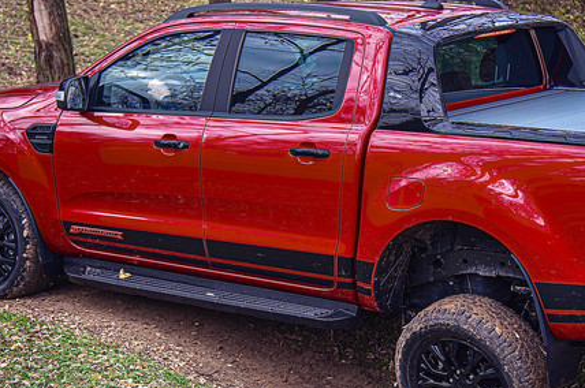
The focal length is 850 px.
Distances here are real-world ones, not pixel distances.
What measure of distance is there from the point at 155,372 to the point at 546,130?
2.52m

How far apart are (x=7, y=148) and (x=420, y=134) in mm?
3067

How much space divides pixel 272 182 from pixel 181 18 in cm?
137

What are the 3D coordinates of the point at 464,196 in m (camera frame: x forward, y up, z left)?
(3.97, -0.01, -0.81)

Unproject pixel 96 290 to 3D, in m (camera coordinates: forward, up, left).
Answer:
(6.37, -0.70, 1.41)

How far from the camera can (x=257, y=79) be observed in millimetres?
4976

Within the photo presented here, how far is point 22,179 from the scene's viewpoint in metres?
5.89

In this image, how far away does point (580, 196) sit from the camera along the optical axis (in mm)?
3590

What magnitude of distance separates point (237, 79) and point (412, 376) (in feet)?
6.52

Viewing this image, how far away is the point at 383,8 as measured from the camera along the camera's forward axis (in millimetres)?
5206

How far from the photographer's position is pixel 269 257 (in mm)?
4862

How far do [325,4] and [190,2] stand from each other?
13000mm

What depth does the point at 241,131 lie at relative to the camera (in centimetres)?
488

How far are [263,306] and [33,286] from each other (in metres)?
1.99

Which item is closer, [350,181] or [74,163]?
[350,181]

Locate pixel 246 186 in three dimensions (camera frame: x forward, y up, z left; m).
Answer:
(4.86, 0.04, 0.25)

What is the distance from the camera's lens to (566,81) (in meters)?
5.38

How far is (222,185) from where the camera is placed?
496 cm

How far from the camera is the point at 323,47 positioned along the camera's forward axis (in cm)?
477

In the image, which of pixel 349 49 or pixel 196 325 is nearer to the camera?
pixel 349 49

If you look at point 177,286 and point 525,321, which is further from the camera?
point 177,286
